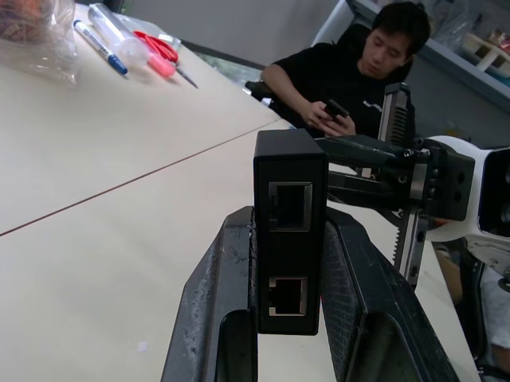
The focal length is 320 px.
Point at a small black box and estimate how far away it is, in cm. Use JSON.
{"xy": [291, 163], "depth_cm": 8.4}
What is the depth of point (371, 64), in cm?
112.4
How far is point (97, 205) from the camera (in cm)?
22.2
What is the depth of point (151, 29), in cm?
58.1
